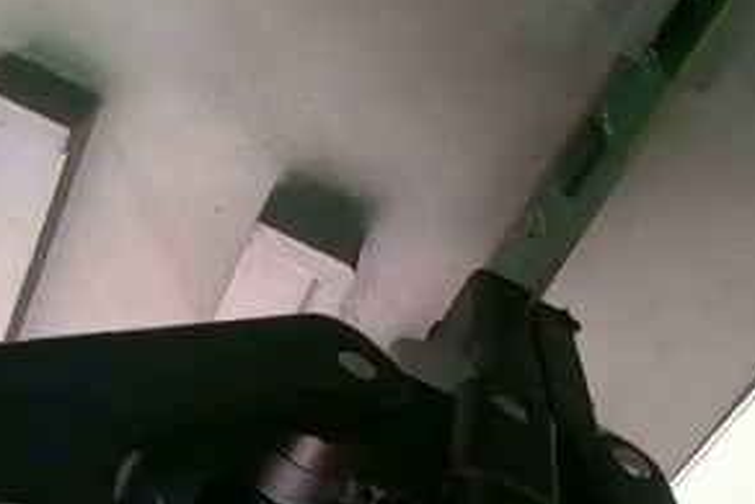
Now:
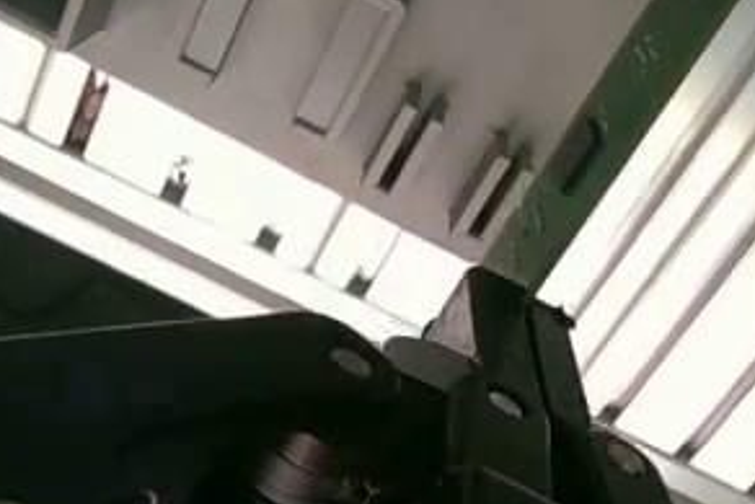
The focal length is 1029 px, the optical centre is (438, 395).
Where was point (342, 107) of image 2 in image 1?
hidden
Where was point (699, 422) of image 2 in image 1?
out of view
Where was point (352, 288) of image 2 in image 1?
out of view
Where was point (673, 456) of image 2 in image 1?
out of view
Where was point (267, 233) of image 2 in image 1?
out of view
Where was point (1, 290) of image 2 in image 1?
out of view
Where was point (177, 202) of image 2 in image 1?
out of view
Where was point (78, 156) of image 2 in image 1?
out of view
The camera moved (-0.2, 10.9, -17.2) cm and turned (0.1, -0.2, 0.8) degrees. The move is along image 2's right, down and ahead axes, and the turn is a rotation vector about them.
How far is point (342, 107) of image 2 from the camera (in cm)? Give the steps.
In image 1: hidden, so can't triangulate
Depth ≈ 35.3 cm
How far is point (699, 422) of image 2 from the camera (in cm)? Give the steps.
In image 1: out of view, so can't triangulate
Depth ≈ 43.9 cm
